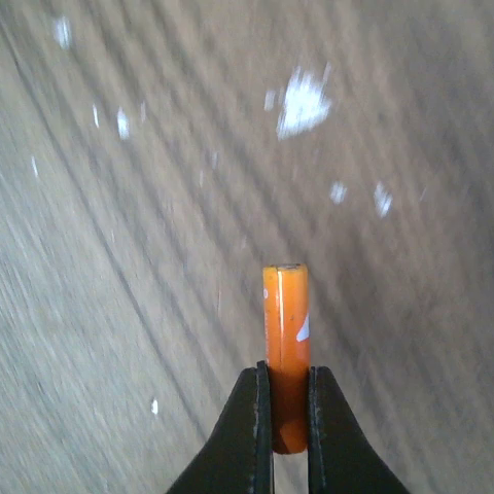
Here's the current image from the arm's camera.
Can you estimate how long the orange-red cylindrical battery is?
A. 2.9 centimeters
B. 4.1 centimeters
B

